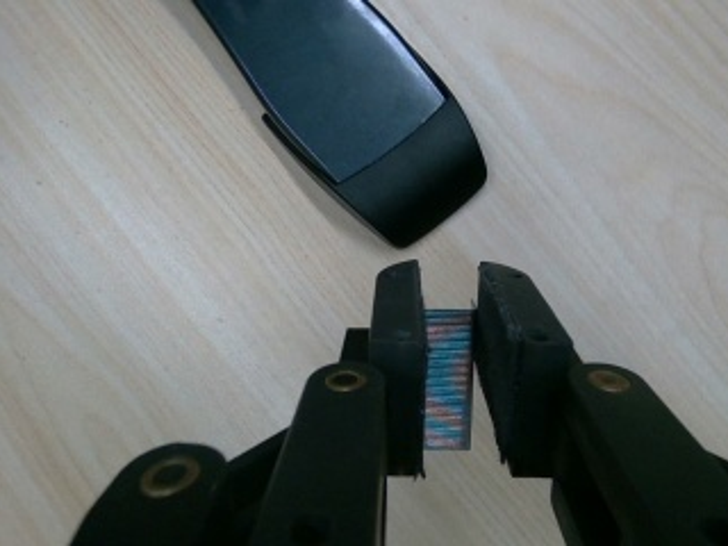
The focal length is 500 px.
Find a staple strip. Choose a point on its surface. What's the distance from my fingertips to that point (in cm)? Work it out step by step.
Where the fingertips would meet: pixel (445, 301), depth ≈ 11.2 cm
Staple strip: pixel (449, 381), depth ≈ 10.0 cm
Forward = object depth − fingertip depth = 10.0 − 11.2 = -1.2 cm
Right of the fingertips ≈ 0.0 cm
Down from the fingertips ≈ 1.5 cm
Straight-line distance = √(forward² + right² + down²) = √((-1.2)² + 0.0² + 1.5²) = 1.9 cm
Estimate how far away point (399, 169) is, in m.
0.148
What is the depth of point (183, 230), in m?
0.159
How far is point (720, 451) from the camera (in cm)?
15.2
